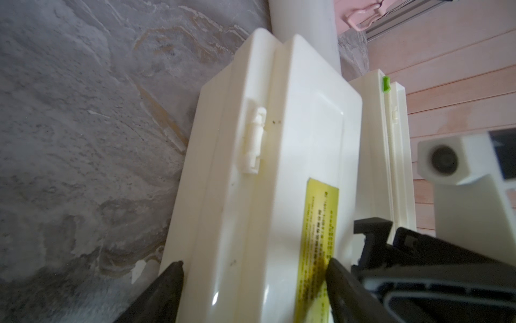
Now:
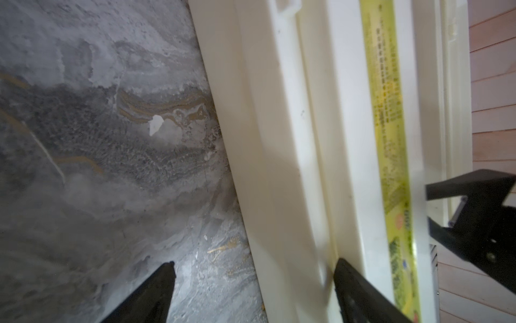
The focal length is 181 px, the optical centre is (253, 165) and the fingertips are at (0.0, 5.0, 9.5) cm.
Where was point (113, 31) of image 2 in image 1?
[99, 194]
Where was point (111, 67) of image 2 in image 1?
[95, 231]
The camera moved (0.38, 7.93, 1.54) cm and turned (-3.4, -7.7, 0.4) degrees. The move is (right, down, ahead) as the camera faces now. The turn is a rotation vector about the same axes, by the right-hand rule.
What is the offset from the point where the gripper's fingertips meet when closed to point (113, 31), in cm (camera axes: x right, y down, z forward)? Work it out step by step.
In image 1: (99, 194)
Lens distortion: small
Without the rotation = (99, 194) rotated by (3.4, 7.7, -0.4) degrees = (138, 182)
Shift in y = 182 - 31 = 151 px
Pixels from centre = 182 - 165 = 17 px
Depth = (focal length × move down - pixels from centre × move ahead) / shift = (181 × 7.93 - 17 × 1.54) / 151 = (1435.33 - 26.18) / 151 = 1409.15 / 151 = 9.3 cm
Right of the camera ≈ -7.2 cm
Down from the camera ≈ -6.5 cm
Offset = (right, down, depth) - fingertips = (-7.2, -6.5, 9.3) - (0.0, 5.0, 9.5) = (-7.2, -11.5, -0.2) cm
Between the fingers? no
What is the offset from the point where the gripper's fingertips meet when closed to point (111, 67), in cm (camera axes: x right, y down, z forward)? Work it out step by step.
In image 1: (95, 231)
Lens distortion: small
Without the rotation = (95, 231) rotated by (3.4, 7.7, -0.4) degrees = (136, 214)
Shift in y = 214 - 67 = 147 px
Pixels from centre = 214 - 165 = 49 px
Depth = (focal length × move down - pixels from centre × move ahead) / shift = (181 × 7.93 - 49 × 1.54) / 147 = (1435.33 - 75.46) / 147 = 1359.87 / 147 = 9.3 cm
Right of the camera ≈ -7.3 cm
Down from the camera ≈ -4.7 cm
Offset = (right, down, depth) - fingertips = (-7.3, -4.7, 9.3) - (0.0, 5.0, 9.5) = (-7.3, -9.7, -0.2) cm
Between the fingers? no
